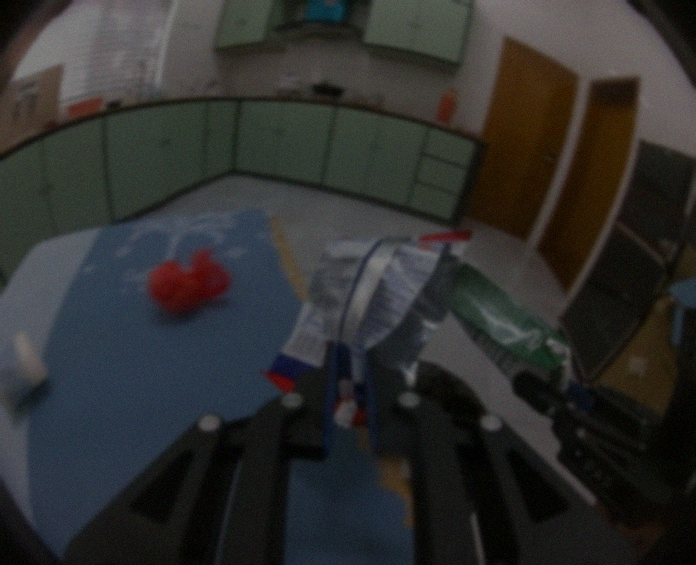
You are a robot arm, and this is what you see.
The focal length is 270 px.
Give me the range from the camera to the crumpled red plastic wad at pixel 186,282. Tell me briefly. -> Roughly 0.23 m from the viewpoint.
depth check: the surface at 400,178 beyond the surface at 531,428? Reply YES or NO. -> YES
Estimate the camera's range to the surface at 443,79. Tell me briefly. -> Depth: 1.82 m.
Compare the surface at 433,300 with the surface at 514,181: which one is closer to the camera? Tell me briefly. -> The surface at 433,300, I think.
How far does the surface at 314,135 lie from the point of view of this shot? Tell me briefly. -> The surface at 314,135 sits about 1.95 m away.
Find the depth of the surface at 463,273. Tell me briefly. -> The surface at 463,273 sits about 0.18 m away.
